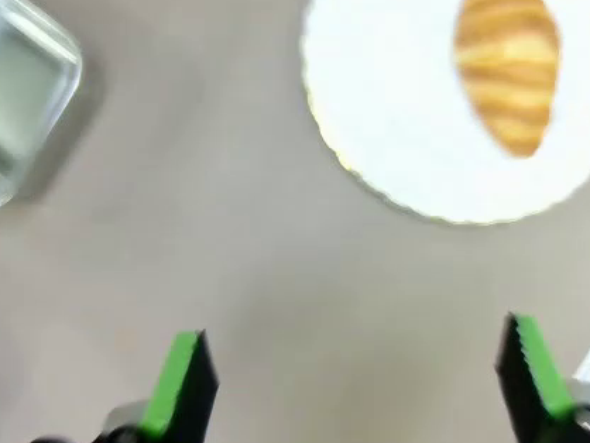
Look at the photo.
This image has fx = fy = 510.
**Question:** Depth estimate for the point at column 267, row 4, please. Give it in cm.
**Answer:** 32.9 centimeters.

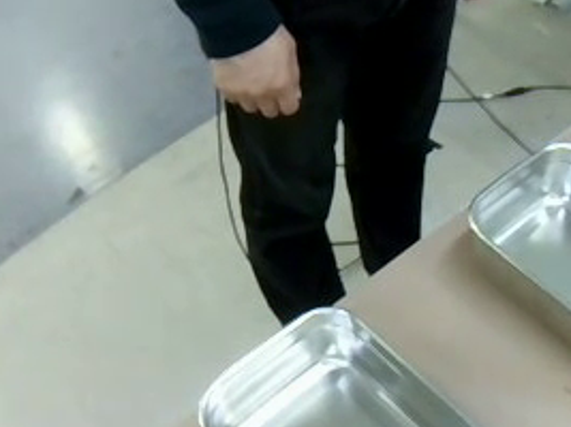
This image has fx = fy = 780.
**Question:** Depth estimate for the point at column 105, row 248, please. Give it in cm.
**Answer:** 181.8 centimeters.

